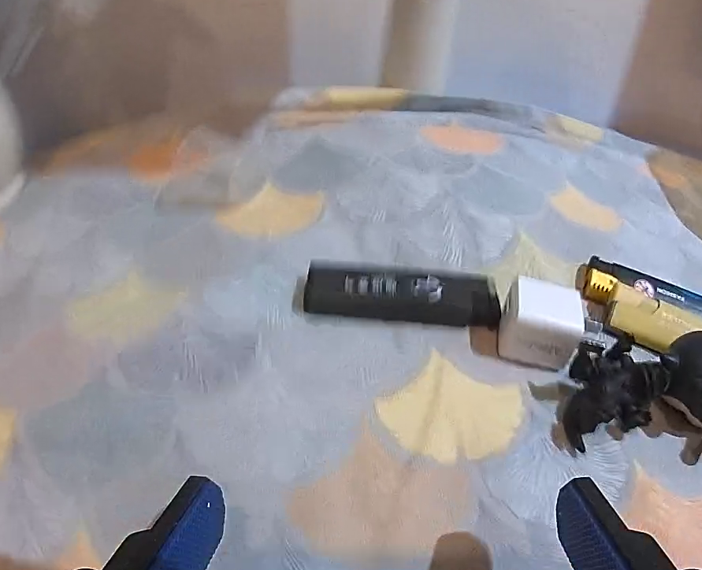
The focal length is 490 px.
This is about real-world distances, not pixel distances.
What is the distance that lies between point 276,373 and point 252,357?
1.2 cm

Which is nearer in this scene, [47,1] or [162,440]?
[162,440]

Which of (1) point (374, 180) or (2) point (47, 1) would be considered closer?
(1) point (374, 180)

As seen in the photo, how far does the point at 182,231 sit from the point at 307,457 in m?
0.141

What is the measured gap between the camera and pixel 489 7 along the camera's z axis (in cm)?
35.9

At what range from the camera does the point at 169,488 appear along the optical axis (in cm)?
13.3

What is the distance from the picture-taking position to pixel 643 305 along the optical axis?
19.3 centimetres

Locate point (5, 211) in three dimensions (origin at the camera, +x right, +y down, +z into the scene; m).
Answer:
(-0.220, -0.055, 0.250)

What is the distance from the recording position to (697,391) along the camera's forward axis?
0.143 m

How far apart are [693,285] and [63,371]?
0.321 metres

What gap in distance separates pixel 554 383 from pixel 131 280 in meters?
0.186

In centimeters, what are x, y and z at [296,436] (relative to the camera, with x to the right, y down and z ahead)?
(-1.8, 4.9, 15.1)

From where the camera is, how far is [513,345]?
17.7cm

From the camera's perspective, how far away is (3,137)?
0.246 metres

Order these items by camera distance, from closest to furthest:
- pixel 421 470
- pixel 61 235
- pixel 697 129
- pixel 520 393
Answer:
pixel 421 470 < pixel 520 393 < pixel 61 235 < pixel 697 129

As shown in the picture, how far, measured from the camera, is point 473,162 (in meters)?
0.280

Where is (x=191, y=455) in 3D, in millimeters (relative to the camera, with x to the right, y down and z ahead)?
(-52, 53, 142)

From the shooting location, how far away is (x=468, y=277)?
0.204m

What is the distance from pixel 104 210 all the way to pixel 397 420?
0.659 feet

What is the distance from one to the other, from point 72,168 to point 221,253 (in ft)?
0.517

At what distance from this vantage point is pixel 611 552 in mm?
71

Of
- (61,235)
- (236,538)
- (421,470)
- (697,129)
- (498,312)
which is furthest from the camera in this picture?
(697,129)

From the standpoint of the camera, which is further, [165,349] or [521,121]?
[521,121]
